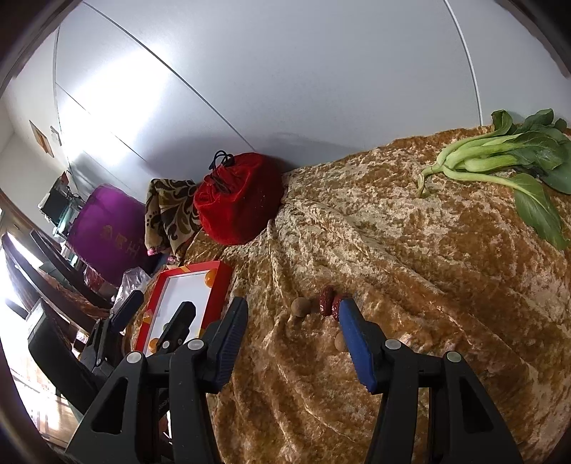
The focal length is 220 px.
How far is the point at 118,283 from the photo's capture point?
534mm

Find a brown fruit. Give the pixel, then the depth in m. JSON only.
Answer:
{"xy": [299, 309], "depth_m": 0.234}

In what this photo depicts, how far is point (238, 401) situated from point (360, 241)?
23.5cm

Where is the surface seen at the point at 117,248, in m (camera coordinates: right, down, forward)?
(-0.507, 0.011, 0.491)

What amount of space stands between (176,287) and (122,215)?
12.31 inches

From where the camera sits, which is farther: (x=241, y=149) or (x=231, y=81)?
(x=241, y=149)

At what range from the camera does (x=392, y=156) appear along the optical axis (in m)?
0.27

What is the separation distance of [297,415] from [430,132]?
0.39m

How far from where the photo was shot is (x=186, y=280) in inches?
16.84

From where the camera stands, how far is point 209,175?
345 mm

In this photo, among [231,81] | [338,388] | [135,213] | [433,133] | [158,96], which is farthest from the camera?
[135,213]

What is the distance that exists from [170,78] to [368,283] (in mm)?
445

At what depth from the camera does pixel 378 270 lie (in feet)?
0.69

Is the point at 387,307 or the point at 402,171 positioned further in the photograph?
the point at 402,171

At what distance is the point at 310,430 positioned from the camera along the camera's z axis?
0.16 m

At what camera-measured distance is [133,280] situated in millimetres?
520

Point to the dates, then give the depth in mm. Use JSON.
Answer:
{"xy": [327, 304], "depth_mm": 220}

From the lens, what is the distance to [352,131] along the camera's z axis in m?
0.29

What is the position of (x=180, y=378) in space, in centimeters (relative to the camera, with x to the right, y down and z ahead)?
(-3.6, 4.4, 5.5)
